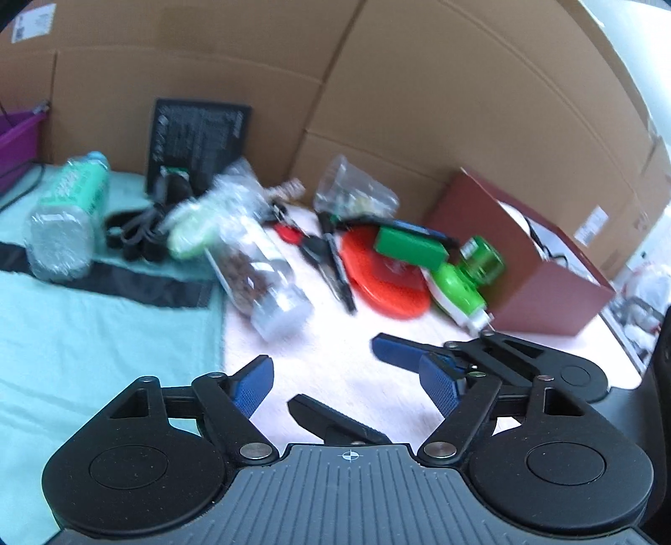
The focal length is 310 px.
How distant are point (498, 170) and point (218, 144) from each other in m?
0.388

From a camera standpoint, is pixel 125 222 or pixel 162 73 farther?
pixel 162 73

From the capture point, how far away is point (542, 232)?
512 millimetres

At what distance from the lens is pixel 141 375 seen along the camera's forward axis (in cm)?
15.8

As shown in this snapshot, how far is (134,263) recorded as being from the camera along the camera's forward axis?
218mm

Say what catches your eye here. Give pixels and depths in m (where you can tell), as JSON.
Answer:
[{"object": "mint-green cloth", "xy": [84, 336], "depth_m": 0.155}, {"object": "clear jar", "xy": [261, 273]}, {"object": "pale pink bench", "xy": [335, 364], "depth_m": 0.223}]

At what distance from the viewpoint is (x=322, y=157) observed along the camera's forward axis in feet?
1.205

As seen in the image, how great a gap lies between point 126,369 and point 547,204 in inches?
25.03

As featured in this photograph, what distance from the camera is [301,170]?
37.4cm

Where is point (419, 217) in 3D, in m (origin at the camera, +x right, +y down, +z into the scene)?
(0.111, -0.098, 0.454)

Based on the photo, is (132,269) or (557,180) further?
(557,180)

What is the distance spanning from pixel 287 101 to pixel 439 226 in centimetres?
25.9

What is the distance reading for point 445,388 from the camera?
0.380ft

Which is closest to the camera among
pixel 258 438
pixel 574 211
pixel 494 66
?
pixel 258 438

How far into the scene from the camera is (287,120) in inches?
13.01

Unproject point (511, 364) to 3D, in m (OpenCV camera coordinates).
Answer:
(0.102, 0.050, 0.169)

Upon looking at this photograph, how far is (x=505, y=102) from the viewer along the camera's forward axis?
34.0 centimetres

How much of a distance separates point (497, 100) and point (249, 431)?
0.454 m
